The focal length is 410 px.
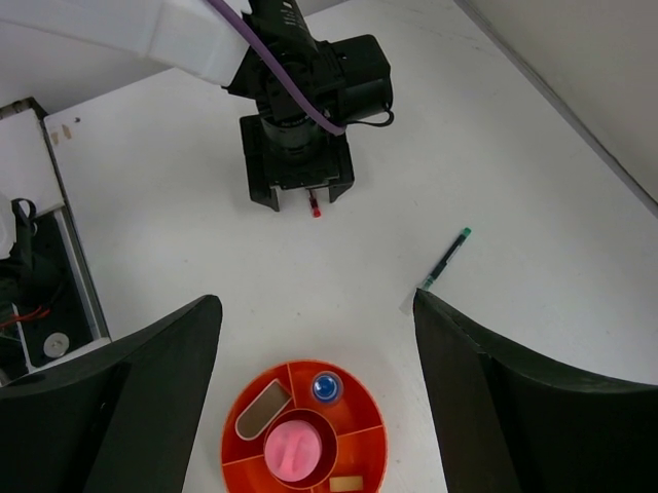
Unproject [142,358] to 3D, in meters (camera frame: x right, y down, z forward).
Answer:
(-0.042, 0.024, 0.089)

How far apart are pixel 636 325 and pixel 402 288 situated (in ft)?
0.928

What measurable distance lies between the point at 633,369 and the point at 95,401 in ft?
1.857

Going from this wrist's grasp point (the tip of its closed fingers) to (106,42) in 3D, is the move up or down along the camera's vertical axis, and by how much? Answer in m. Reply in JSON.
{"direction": "up", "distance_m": 0.143}

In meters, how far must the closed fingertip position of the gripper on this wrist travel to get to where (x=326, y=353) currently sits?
0.345

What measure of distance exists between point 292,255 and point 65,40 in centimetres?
46.2

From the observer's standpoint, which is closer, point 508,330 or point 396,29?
point 508,330

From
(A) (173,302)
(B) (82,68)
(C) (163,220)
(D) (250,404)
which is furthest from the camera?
(B) (82,68)

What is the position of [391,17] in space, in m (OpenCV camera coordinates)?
(0.102, -0.393, 0.684)

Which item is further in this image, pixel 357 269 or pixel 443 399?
pixel 357 269

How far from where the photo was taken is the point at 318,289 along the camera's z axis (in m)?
0.508

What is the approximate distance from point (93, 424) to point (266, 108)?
0.310 metres

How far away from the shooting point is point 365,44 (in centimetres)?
35.3

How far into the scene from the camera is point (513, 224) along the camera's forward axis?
0.535 metres

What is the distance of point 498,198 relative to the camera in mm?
550

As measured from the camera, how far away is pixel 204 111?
0.617 meters

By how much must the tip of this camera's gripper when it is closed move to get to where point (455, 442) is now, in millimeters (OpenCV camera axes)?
(36, 29, -48)

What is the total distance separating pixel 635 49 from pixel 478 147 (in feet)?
0.693

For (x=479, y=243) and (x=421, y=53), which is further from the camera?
(x=421, y=53)

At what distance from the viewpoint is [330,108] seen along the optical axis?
1.179 feet

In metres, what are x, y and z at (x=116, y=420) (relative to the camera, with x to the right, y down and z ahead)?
(-0.042, 0.033, 0.078)

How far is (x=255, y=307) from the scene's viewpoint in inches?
19.73

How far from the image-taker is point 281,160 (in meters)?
0.443

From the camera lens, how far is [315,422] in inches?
13.50

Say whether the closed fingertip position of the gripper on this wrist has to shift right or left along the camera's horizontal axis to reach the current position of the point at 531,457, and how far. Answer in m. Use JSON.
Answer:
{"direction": "right", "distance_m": 0.037}

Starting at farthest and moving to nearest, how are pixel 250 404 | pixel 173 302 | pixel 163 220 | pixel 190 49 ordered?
1. pixel 163 220
2. pixel 173 302
3. pixel 250 404
4. pixel 190 49

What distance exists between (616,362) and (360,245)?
0.330 m
